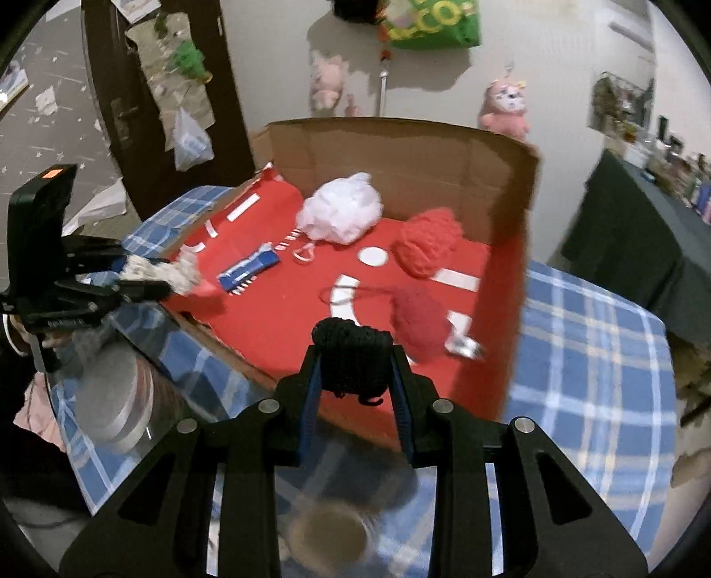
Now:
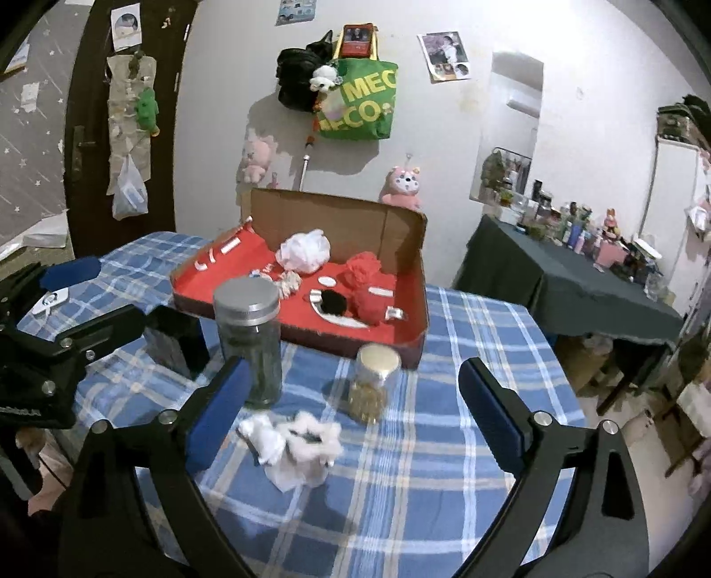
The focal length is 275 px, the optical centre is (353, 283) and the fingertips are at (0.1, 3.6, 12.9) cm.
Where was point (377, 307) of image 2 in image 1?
[431, 337]
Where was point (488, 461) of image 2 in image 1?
out of view
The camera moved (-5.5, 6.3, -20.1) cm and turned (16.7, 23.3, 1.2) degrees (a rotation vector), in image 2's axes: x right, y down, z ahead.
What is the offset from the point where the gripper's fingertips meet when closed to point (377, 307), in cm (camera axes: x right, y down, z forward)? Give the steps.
Match in image 1: (431, 337)
Lens distortion: small
With the camera's turn undone = (431, 337) rotated by (-16.7, -23.3, -1.2) degrees = (320, 425)
Parallax in y = 425 - 307 = 118 px
Pixels from centre = 425 - 283 = 142 px
Depth = (focal length * move down - pixels from centre * move ahead) / parallax = (275 * 6.3 - 142 * (-20.1)) / 118 = (1732.5 - (-2854.2)) / 118 = 4586.7 / 118 = 38.9 cm
Right of the camera = (x - centre x) * depth / focal length = (377 - 353) * 38.9 / 275 = 3.4 cm
Down from the camera = (y - centre y) * depth / focal length = (307 - 283) * 38.9 / 275 = 3.4 cm
From the fingertips = (right, down, depth) - fingertips = (3.4, 3.4, 38.9) - (0.1, 3.6, 12.9) = (3.3, -0.2, 26.0) cm
Between the fingers? no
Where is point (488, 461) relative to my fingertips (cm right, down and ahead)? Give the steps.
Match in image 1: out of view, so can't triangulate
Depth by eye: about 20.8 cm
Right of the camera: about 13.6 cm
Down from the camera: about 17.9 cm
From the fingertips = (right, down, depth) - fingertips = (13.6, 17.9, 20.8) - (0.1, 3.6, 12.9) = (13.5, 14.3, 7.9) cm
Between the fingers? no
